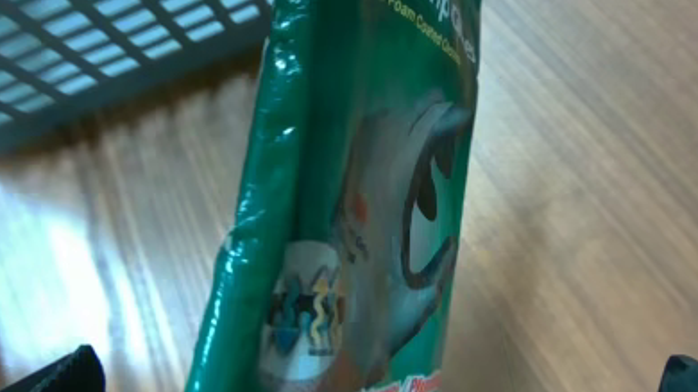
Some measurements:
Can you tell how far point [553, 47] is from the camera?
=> 45.5 centimeters
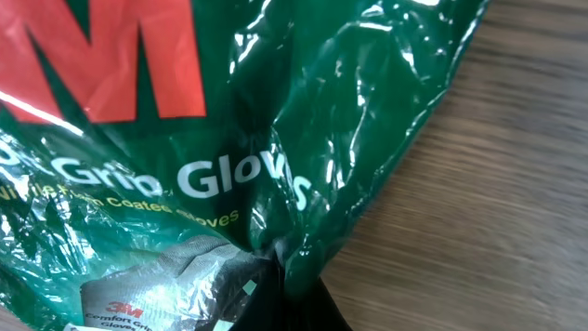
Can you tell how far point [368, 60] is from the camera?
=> 5.6 centimeters
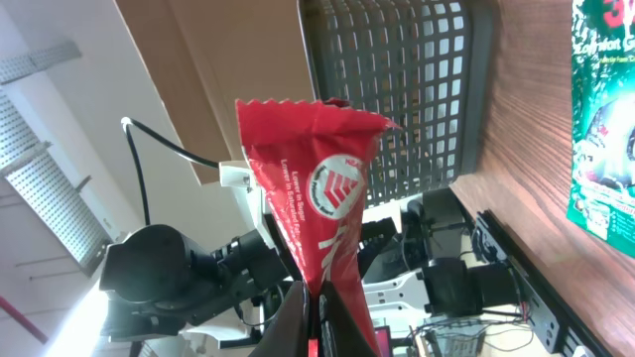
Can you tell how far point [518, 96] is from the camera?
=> 44.2 centimeters
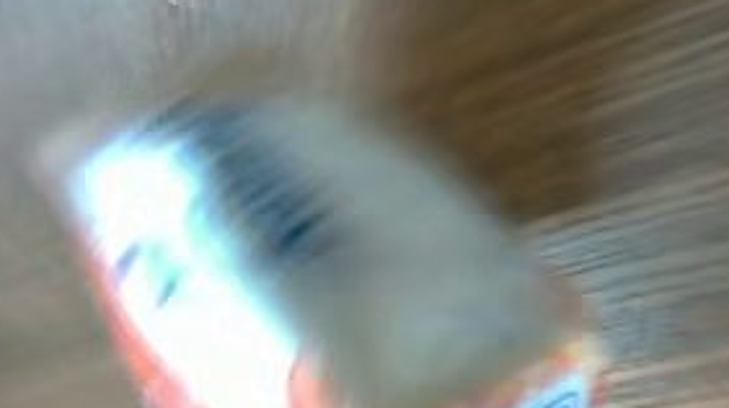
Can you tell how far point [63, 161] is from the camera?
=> 15.6 centimeters
